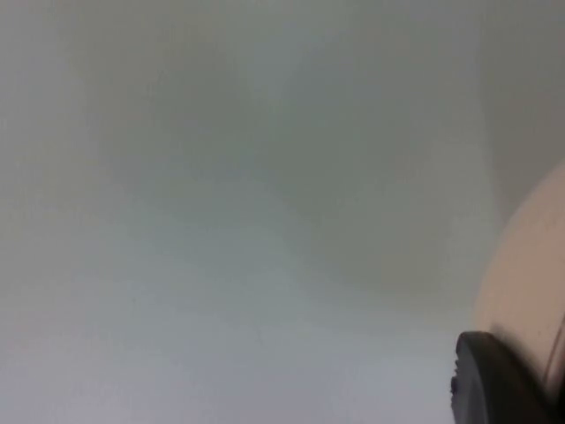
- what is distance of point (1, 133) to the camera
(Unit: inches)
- 8.7 inches
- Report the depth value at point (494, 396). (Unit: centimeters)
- 9.0 centimeters
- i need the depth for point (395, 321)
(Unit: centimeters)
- 23.4 centimeters
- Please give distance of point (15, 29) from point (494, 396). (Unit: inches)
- 8.5 inches
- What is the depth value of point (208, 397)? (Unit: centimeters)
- 23.8 centimeters
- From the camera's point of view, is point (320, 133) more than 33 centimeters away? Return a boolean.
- false
